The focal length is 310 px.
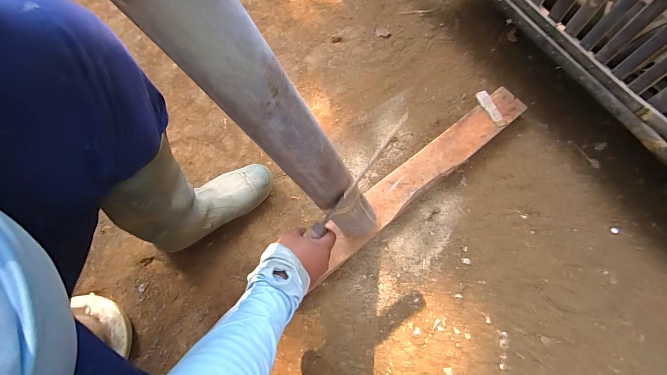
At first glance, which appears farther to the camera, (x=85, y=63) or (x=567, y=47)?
(x=567, y=47)

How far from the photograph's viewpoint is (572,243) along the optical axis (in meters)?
0.707

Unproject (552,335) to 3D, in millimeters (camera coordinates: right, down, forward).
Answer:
(449, 304, 638)

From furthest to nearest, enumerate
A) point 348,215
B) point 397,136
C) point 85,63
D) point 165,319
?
point 397,136 → point 165,319 → point 348,215 → point 85,63

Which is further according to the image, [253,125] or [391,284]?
[391,284]

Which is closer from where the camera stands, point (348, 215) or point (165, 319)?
point (348, 215)

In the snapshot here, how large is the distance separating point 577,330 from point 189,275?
0.817m

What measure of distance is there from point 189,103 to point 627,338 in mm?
1119

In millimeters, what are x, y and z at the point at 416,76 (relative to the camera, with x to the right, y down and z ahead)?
(229, -308, 861)

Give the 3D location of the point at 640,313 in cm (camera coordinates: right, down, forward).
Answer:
(65.2, 26.7, 66.2)

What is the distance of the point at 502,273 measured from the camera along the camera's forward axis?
26.72 inches

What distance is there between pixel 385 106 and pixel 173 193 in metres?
0.551

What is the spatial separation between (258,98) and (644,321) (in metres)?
0.890

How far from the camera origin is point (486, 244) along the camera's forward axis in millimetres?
701

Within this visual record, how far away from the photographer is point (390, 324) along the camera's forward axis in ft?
2.065

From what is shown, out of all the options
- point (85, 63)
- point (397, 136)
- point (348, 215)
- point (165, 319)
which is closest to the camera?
point (85, 63)

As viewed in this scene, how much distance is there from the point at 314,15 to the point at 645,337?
3.639ft

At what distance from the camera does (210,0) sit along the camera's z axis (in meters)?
0.237

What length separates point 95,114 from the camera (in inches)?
12.83

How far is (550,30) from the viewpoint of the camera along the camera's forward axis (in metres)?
0.624

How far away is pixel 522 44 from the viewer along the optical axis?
89.6 centimetres

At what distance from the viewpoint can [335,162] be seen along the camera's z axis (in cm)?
44.7

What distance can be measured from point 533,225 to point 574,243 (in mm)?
94
